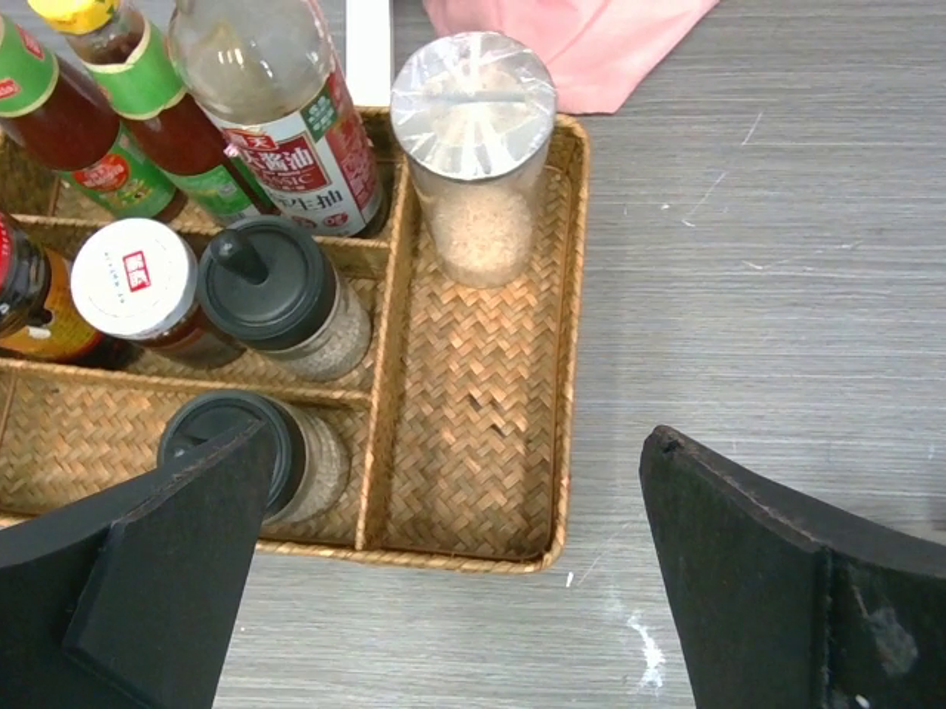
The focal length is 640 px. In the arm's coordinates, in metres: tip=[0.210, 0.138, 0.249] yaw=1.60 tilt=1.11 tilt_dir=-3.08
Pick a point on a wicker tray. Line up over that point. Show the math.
Wicker tray: pixel (481, 384)
Where the gripper would land: (486, 484)
Gap right in the picture ~ -0.002 m
Gap up in the picture ~ 0.060 m
Picture right, in the arm's axes = (cos(yaw), sin(yaw)) = (cos(1.60), sin(1.60)) = (-0.029, 1.000)
Picture up, in the arm's axes = (-sin(yaw), cos(yaw)) = (-1.000, -0.029)
Move = gap right * picture right + gap up * picture up = -0.002 * (-0.029, 1.000) + 0.060 * (-1.000, -0.029) = (-0.060, -0.004) m
New position = tip + move = (0.210, 0.138) + (-0.060, -0.004) = (0.150, 0.134) m
Length of the move = sqrt((-0.060)**2 + (-0.004)**2) = 0.060 m
Lined up already (within 0.02 m)? 0.060 >= 0.02, so no
